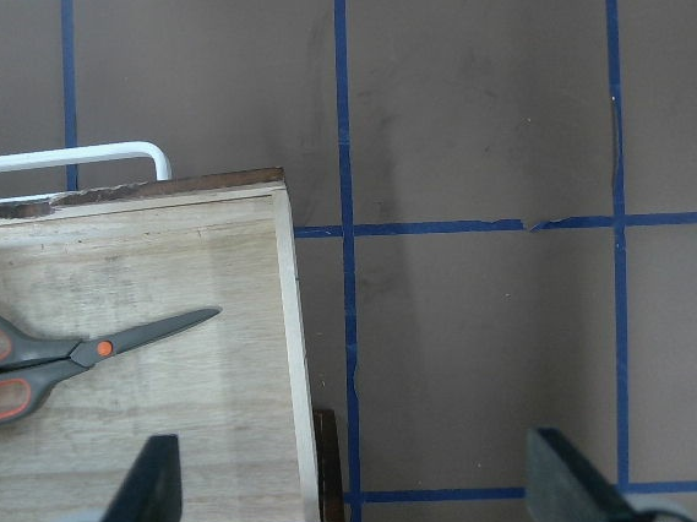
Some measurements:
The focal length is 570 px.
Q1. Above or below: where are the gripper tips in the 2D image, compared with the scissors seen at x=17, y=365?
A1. below

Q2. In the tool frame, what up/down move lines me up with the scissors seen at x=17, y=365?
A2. down 5.2 centimeters

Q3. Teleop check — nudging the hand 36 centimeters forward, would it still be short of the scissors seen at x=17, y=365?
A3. no

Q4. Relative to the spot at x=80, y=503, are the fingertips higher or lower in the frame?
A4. higher

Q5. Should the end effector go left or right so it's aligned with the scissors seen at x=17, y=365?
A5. left

